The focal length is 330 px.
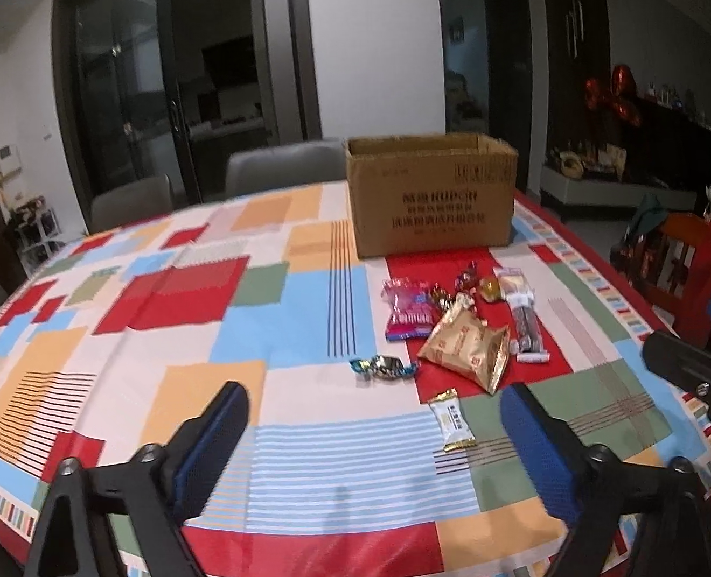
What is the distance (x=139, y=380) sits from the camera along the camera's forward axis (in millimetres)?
315

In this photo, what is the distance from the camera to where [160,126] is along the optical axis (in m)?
1.441

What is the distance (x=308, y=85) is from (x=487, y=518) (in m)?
1.611

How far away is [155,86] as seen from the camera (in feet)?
4.271

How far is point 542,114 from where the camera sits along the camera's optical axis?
2.116 m

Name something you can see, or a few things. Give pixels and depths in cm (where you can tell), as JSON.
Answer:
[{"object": "patterned tablecloth", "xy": [292, 444], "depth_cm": 24.7}, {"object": "gold foil bag", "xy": [467, 350], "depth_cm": 27.5}, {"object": "open cardboard box", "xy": [432, 197], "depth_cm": 42.3}, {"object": "pink packet", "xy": [410, 310], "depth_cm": 34.2}, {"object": "blue twist-wrapped candy", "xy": [383, 366], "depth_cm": 28.6}, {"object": "long clear-wrapped stick pack", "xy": [523, 318]}]

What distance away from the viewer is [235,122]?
10.192 feet

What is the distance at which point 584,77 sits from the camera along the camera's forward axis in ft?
5.781

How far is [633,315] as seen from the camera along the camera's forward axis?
0.309 meters

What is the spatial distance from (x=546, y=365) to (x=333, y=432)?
0.211 meters

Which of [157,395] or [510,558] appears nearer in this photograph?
[510,558]

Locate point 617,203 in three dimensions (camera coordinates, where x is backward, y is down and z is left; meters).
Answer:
(-2.014, -0.715, -2.123)

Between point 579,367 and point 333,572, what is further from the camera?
point 579,367

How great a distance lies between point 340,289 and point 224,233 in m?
0.347

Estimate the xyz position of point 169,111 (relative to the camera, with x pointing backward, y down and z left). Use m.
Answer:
(-1.375, -0.936, 1.001)

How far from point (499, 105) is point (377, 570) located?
12.469 feet

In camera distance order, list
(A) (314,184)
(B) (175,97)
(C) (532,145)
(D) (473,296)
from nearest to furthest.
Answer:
1. (D) (473,296)
2. (A) (314,184)
3. (B) (175,97)
4. (C) (532,145)

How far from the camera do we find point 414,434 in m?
0.245
